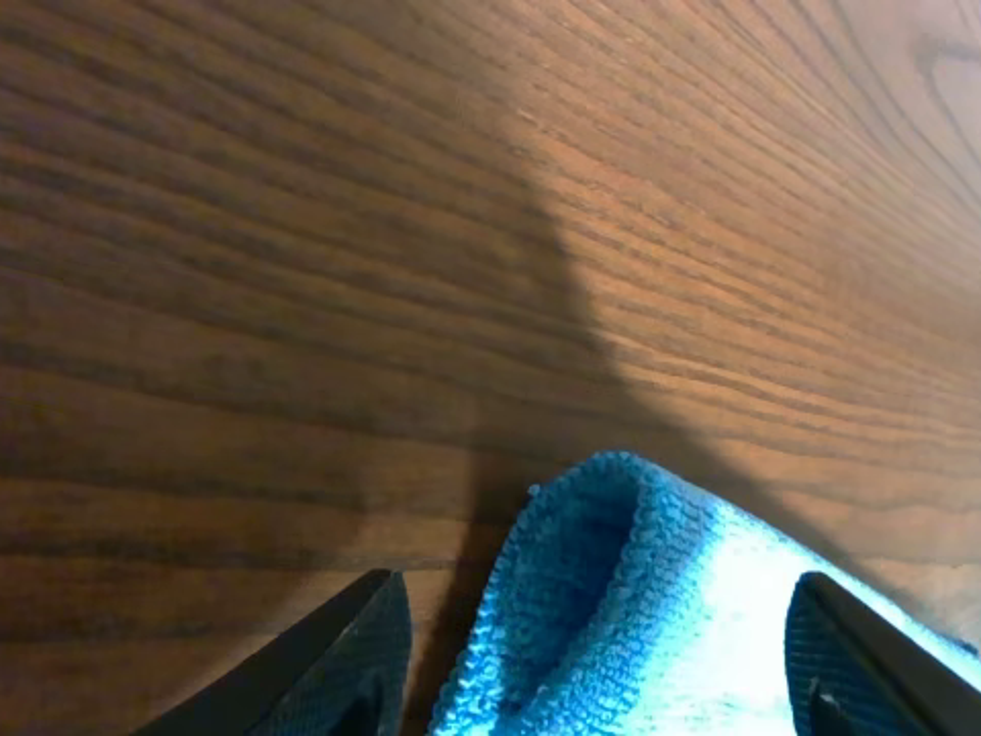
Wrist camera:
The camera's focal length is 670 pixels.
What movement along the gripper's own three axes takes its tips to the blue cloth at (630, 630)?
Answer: right by 7 millimetres, then down by 13 millimetres, then forward by 7 millimetres
